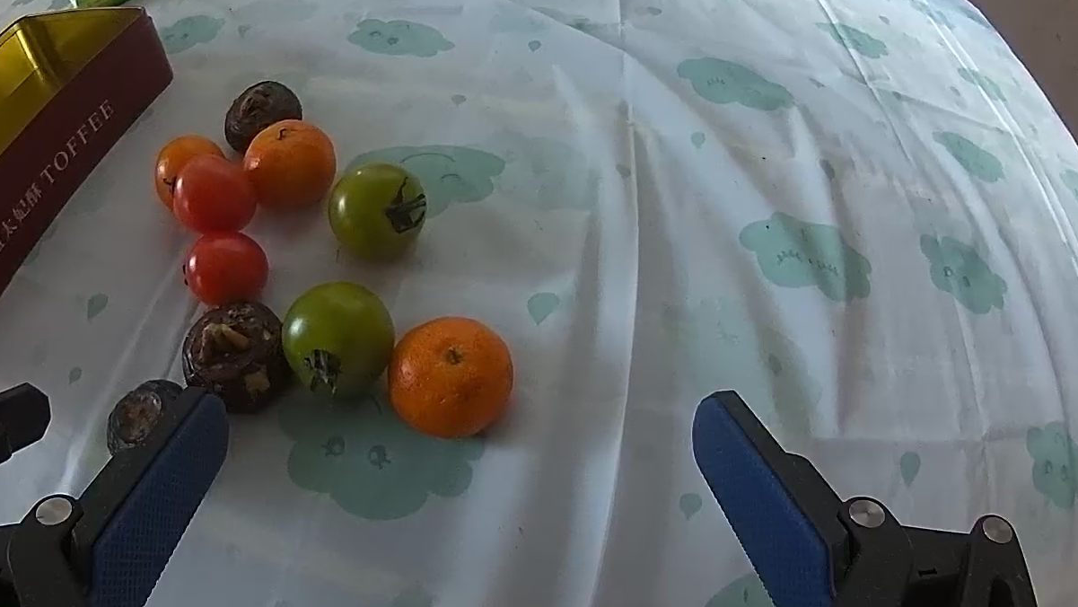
If the green tomato located at (338,334) were shoved to the right across the picture, would it head toward the edge or the middle?
a. the middle
b. the edge
-> a.
Suppose you stand behind the camera facing the same way. Which shoulder, left or right, is the green tomato located at (338,334) closer to?
a. left
b. right
-> a.
